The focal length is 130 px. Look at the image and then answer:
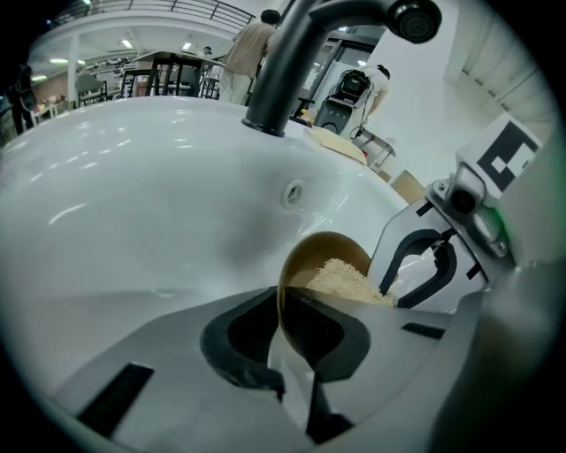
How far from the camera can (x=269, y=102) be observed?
0.091 meters

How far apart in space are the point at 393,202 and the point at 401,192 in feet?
7.256

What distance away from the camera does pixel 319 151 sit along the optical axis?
157mm

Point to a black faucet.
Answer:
(291, 63)

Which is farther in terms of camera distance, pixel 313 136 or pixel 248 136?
pixel 313 136

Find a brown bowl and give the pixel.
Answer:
(325,251)

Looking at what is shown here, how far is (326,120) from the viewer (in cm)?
118.2

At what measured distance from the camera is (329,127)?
47.63 inches

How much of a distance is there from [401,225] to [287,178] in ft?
0.350

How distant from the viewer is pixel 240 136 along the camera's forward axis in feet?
0.290

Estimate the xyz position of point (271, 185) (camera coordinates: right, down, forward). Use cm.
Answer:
(-0.8, -3.1, 11.0)

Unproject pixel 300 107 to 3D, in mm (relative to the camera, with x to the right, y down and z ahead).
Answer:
(236, -1466, 1376)

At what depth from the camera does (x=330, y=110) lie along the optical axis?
3.621 ft

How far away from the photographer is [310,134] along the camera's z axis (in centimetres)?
19.0

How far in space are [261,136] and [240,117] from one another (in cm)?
3.7

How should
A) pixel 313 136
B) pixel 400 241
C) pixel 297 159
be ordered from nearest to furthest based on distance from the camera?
pixel 400 241, pixel 297 159, pixel 313 136

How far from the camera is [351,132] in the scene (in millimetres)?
1237

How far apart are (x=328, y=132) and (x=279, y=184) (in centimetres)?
19.5

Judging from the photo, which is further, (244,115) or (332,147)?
(332,147)
